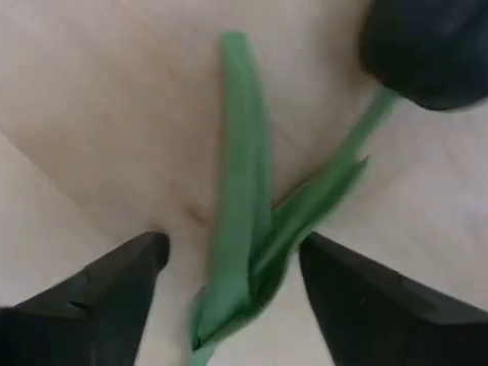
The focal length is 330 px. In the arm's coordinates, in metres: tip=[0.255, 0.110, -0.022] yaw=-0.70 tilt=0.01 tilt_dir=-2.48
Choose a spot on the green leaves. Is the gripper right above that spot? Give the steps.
Green leaves: pixel (253, 234)
Spot straight below the gripper: (230, 240)
Error right in the picture ≈ 0.005 m
Error up in the picture ≈ 0.010 m
Picture right, in the arm's axes = (cos(yaw), sin(yaw)) = (cos(-0.70), sin(-0.70)) = (0.765, -0.644)
Picture up, in the arm's axes = (-sin(yaw), cos(yaw)) = (0.644, 0.765)
Move = error right × picture right + error up × picture up = 0.005 × (0.765, -0.644) + 0.010 × (0.644, 0.765) = (0.010, 0.004) m
New position = tip + move = (0.255, 0.110) + (0.010, 0.004) = (0.265, 0.114) m
Length of the move = √(0.010² + 0.004²) = 0.011 m
Lined up (within 0.02 m)? 0.011 < 0.02, so yes
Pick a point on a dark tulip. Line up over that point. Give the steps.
Dark tulip: pixel (431, 46)
Spot straight below the gripper: (230, 240)
Error right in the picture ≈ 0.040 m
Error up in the picture ≈ 0.060 m
Picture right, in the arm's axes = (cos(yaw), sin(yaw)) = (cos(-0.70), sin(-0.70)) = (0.765, -0.644)
Picture up, in the arm's axes = (-sin(yaw), cos(yaw)) = (0.644, 0.765)
Move = error right × picture right + error up × picture up = 0.040 × (0.765, -0.644) + 0.060 × (0.644, 0.765) = (0.069, 0.020) m
New position = tip + move = (0.255, 0.110) + (0.069, 0.020) = (0.324, 0.130) m
Length of the move = √(0.069² + 0.020²) = 0.072 m
Lined up already (within 0.02 m)? 0.072 ≥ 0.02, so no
